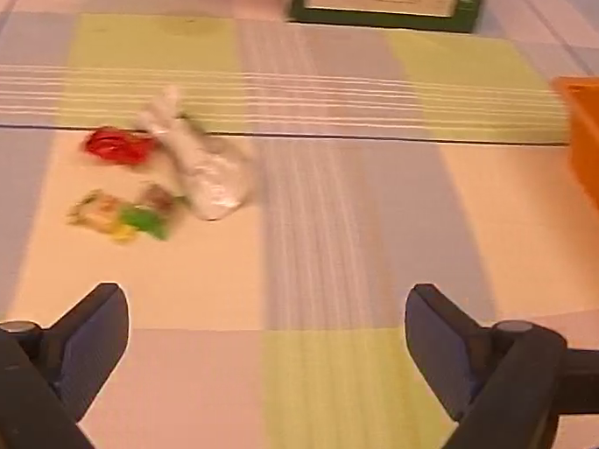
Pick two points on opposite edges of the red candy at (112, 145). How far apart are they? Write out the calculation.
Real size ≈ 4.7 cm
Opposite edges: (85, 140), (150, 152)
Apparent size = √((150 - 85)² + (152 - 140)²) = 66 px
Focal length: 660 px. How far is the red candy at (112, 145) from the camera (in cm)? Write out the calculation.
Depth = focal length × real size / apparent size = 660 × 4.7 / 66 = 47.0 cm
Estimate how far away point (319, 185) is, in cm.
45.8
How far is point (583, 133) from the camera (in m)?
0.46
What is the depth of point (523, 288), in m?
0.40
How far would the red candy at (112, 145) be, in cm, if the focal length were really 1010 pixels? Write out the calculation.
Depth = focal length × real size / apparent size = 1010 × 4.7 / 66 = 71.9 cm
